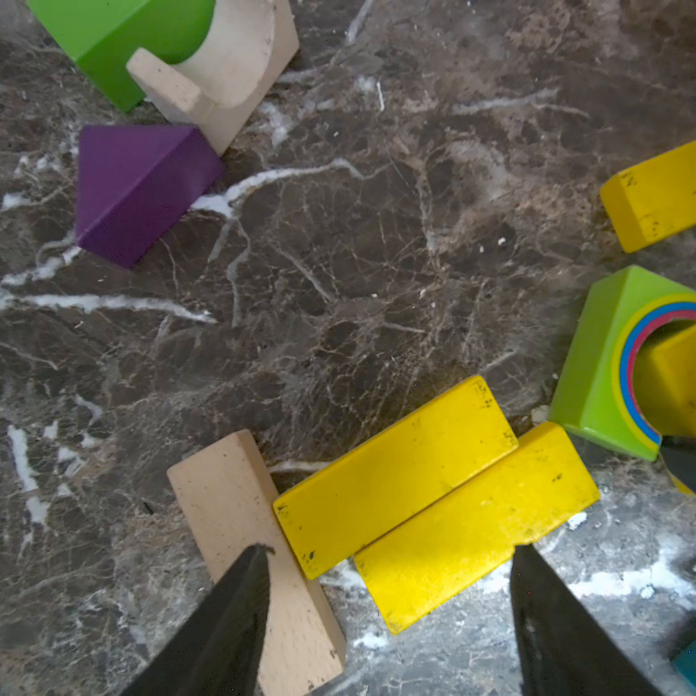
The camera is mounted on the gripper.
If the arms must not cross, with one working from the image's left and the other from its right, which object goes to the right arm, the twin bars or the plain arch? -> the twin bars
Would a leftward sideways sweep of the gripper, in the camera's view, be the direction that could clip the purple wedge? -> yes
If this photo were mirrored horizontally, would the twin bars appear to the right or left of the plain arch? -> left
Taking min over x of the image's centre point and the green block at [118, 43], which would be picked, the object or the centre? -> the object
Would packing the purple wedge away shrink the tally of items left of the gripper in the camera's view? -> yes
